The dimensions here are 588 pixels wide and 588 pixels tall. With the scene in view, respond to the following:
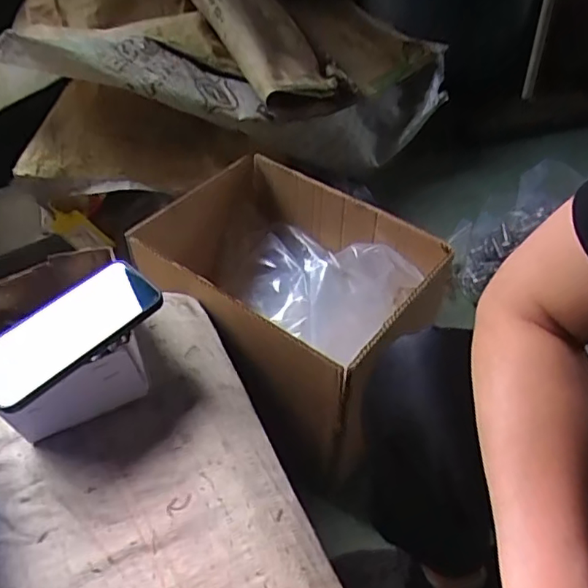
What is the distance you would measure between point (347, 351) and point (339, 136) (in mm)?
454

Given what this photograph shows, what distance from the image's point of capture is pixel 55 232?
42.56 inches

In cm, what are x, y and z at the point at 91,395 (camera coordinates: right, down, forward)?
(-18.8, 9.5, 53.2)

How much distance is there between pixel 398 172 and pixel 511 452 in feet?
2.866

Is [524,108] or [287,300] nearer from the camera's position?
[287,300]

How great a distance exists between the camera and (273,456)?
539 millimetres

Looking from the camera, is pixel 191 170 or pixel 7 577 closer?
pixel 7 577

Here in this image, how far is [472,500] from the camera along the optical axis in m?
0.416

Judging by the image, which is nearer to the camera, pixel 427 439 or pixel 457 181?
pixel 427 439

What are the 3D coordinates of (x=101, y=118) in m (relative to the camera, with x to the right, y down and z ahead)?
(-0.313, -0.285, 0.928)

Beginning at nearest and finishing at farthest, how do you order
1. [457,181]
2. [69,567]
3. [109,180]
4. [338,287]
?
[69,567] → [338,287] → [109,180] → [457,181]

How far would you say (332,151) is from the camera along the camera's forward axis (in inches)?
40.77

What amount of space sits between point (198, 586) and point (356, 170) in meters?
0.813

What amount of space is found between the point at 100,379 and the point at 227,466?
0.140 metres

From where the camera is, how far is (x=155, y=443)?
0.536 m

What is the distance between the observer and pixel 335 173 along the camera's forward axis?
3.474 feet

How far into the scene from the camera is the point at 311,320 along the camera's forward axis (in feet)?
2.474

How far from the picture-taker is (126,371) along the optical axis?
53.0 cm

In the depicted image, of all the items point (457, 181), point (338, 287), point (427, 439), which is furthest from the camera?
point (457, 181)

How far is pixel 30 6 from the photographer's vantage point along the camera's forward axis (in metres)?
1.049

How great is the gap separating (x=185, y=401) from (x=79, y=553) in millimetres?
155

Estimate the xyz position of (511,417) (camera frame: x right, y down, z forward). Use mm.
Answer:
(133, 76, 352)

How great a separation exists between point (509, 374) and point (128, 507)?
0.338 metres
